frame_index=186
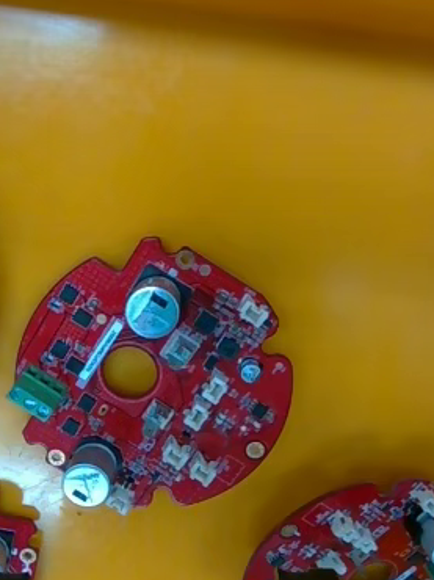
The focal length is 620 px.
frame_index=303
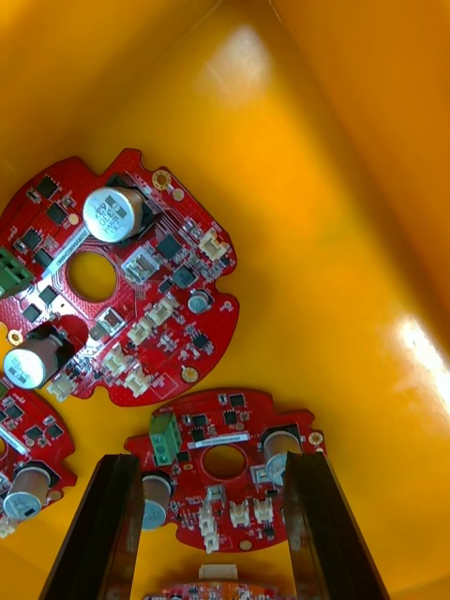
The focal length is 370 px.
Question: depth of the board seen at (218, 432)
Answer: 16 cm.

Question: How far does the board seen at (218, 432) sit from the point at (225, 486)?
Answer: 3 cm.

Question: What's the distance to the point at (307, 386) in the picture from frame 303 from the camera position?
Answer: 16 cm.

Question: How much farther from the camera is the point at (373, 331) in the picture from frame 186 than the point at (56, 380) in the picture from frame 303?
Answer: 8 cm.

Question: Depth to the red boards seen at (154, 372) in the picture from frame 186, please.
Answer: 21 cm.

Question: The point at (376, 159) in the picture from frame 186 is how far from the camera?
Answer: 20 cm.

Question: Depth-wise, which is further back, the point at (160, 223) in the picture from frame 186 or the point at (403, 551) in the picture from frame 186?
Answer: The point at (403, 551) in the picture from frame 186.

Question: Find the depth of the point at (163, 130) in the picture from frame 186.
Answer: 19 cm.

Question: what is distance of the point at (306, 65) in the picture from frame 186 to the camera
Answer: 19 cm.

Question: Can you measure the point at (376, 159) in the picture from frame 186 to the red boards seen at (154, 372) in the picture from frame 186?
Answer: 10 cm.

